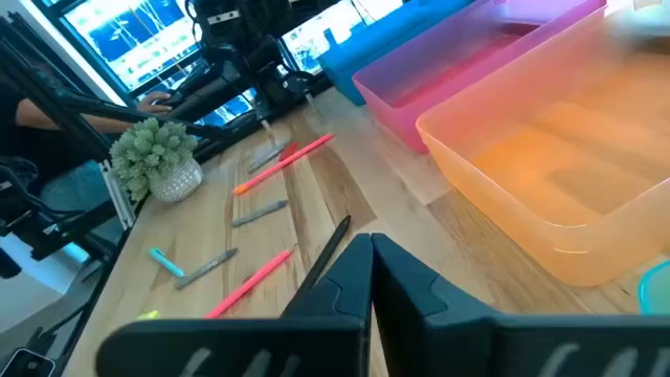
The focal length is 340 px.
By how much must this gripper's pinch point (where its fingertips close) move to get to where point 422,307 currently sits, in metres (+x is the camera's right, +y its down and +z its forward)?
(0.004, 0.003, -0.048)

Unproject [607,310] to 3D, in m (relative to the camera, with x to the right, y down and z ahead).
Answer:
(0.153, 0.070, 0.194)

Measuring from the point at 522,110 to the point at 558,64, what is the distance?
5.2 centimetres

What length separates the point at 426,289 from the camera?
6.8 cm

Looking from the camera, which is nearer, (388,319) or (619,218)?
(388,319)

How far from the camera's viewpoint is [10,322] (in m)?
2.51

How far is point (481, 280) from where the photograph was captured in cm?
24.3

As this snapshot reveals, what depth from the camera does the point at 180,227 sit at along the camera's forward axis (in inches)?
21.30

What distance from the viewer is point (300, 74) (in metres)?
0.73

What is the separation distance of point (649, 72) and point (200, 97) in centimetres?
103.8

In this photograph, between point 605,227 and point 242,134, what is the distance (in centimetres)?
68.3

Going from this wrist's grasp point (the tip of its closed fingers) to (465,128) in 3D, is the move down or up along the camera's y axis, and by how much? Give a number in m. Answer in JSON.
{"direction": "up", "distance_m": 0.079}

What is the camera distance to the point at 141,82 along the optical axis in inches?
136.58

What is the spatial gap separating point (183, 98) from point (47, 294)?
253.9cm

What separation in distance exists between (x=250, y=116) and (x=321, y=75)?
0.18 metres

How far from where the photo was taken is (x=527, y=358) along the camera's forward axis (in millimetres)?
36

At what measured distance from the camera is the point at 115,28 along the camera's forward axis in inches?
126.63

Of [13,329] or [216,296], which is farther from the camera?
[13,329]

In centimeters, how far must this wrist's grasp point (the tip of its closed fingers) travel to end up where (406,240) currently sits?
20.2

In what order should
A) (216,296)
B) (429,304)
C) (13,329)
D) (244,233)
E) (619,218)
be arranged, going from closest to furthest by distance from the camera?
(429,304) < (619,218) < (216,296) < (244,233) < (13,329)

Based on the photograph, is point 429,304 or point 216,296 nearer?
point 429,304

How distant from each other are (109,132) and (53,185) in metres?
0.23

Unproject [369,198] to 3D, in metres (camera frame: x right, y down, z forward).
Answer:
(0.029, 0.010, 0.376)

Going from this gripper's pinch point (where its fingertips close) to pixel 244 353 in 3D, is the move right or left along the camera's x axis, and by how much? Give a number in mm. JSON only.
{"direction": "left", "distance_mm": 21}

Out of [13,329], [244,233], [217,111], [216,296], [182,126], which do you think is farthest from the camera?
[13,329]

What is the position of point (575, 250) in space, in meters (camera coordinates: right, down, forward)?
(0.123, 0.032, 0.178)

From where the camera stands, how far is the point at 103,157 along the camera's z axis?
671 mm
